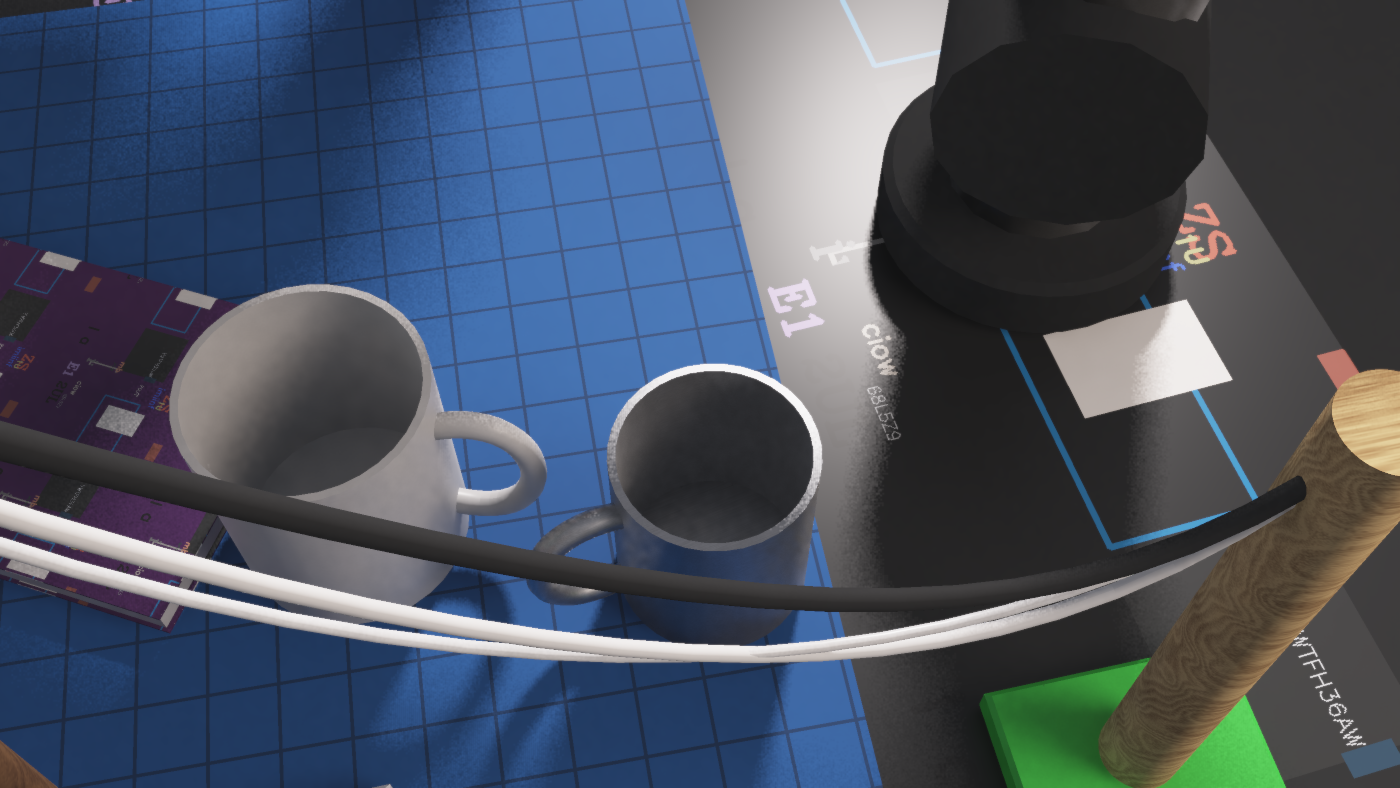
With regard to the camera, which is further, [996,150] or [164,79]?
[164,79]

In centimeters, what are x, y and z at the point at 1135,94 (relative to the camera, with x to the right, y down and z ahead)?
(15.7, -10.8, 52.7)

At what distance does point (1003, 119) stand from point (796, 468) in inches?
6.01

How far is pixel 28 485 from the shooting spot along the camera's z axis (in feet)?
1.925

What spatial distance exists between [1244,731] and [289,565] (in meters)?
0.351

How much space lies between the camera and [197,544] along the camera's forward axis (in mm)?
573

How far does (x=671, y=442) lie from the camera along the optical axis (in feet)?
1.855

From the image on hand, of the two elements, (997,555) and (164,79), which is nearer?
(997,555)

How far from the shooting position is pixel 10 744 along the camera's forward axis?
0.545 meters

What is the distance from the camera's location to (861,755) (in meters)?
0.543

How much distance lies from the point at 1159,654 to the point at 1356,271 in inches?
58.99

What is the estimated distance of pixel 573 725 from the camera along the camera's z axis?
0.549m

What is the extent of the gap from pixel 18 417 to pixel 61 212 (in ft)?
0.397

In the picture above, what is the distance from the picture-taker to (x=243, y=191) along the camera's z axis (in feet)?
2.249

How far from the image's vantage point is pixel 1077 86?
53.0cm

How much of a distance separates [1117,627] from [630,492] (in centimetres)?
19.7

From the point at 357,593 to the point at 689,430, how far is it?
0.139 m

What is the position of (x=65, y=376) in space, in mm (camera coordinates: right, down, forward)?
(-266, -7, 614)

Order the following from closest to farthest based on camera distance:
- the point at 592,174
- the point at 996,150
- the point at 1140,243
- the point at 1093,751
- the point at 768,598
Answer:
the point at 768,598 < the point at 1093,751 < the point at 996,150 < the point at 1140,243 < the point at 592,174

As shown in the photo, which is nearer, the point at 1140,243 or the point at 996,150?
the point at 996,150

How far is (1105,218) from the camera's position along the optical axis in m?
0.586

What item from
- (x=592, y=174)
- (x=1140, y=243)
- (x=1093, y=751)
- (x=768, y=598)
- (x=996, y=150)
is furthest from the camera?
(x=592, y=174)

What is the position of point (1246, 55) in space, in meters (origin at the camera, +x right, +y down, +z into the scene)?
(0.739, -0.458, 1.980)
